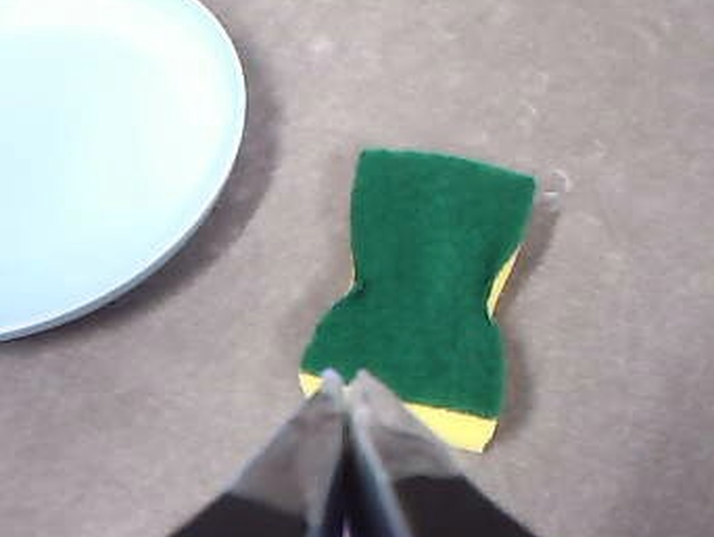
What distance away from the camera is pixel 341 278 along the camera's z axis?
367mm

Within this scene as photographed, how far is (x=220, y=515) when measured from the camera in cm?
9.3

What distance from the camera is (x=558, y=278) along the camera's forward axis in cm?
36.4

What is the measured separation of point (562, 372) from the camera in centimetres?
34.4

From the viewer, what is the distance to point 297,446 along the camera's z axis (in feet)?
0.355

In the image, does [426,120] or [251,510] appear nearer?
[251,510]

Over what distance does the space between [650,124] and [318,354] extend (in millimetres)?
187

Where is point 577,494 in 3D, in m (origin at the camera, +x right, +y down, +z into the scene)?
(0.074, 0.076, 0.321)

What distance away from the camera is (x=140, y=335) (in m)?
0.357

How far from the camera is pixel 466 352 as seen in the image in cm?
31.3

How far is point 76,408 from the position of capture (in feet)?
1.123

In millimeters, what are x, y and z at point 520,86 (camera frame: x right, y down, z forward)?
(73, -81, 416)

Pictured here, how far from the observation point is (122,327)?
0.359 meters

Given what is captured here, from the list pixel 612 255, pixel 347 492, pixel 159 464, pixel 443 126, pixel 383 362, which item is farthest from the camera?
pixel 443 126

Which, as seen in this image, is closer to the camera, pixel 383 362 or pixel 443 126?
pixel 383 362

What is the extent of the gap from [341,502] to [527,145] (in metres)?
0.303

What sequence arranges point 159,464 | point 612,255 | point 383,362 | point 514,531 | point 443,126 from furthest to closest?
point 443,126
point 612,255
point 159,464
point 383,362
point 514,531

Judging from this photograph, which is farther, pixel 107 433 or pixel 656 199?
pixel 656 199

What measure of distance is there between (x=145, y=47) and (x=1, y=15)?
0.231ft

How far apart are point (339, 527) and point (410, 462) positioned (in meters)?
0.018

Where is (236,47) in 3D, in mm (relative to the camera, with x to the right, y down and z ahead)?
(-56, -104, 434)

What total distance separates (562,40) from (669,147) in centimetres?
7.3

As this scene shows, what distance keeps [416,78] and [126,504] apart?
8.62 inches
